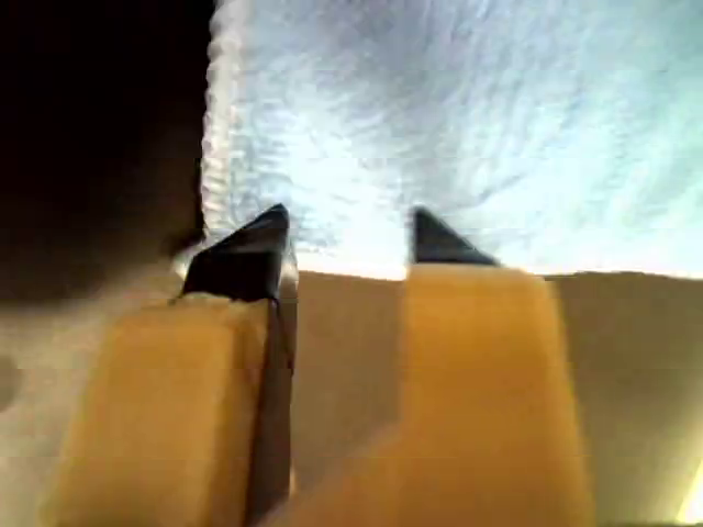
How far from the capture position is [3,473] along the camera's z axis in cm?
16.7
